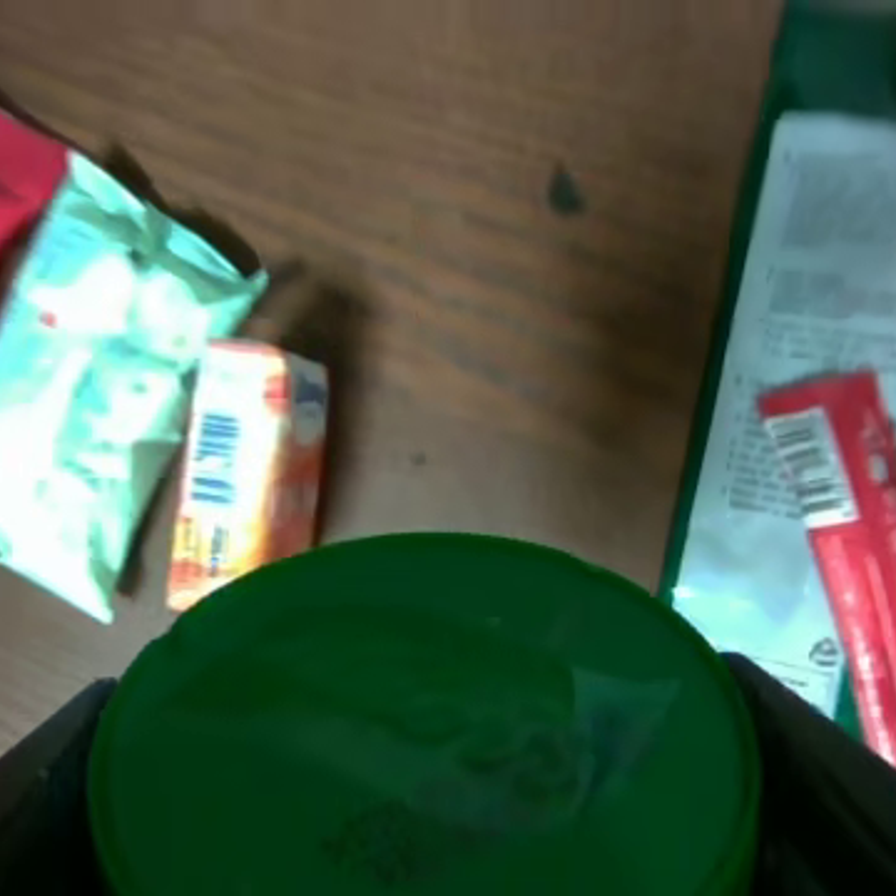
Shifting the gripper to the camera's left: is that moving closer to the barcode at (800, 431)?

no

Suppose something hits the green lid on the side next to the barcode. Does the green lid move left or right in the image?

left

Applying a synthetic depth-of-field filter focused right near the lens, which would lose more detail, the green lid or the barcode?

the barcode

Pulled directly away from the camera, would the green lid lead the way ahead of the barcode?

no

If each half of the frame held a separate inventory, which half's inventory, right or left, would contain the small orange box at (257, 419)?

left

